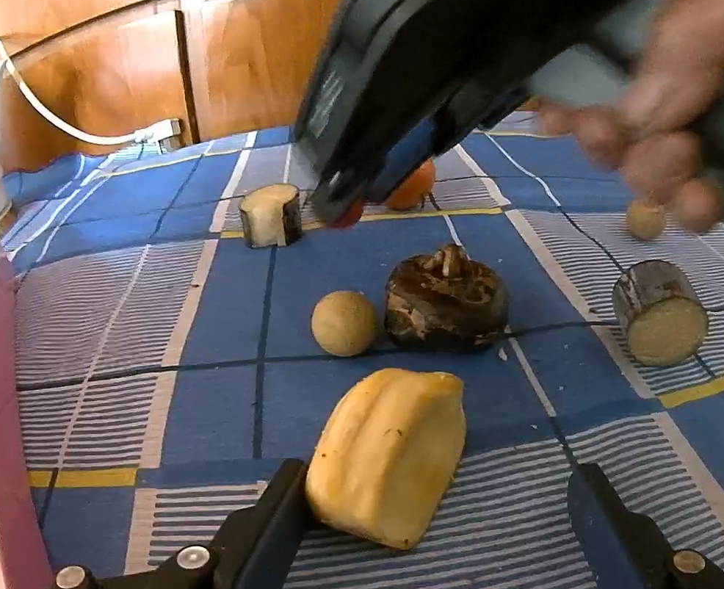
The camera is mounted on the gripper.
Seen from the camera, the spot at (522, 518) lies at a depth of 10.4 centimetres.
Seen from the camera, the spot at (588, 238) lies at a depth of 22.6 centimetres.
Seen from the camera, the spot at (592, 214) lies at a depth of 25.0 centimetres.
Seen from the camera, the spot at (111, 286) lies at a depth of 21.2 centimetres.
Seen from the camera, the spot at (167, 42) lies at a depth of 37.4 centimetres.
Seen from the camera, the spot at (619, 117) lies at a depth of 8.6 centimetres.
